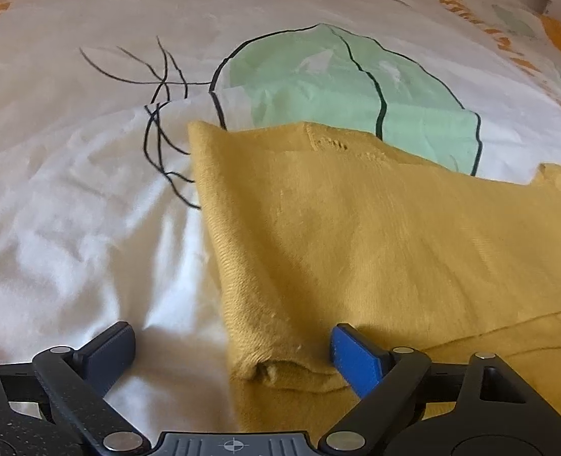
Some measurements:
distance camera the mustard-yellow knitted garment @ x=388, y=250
17.7 cm

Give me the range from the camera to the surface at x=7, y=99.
18.6 cm

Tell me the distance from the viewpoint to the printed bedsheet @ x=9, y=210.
13.9 cm

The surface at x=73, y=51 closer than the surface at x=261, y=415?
no

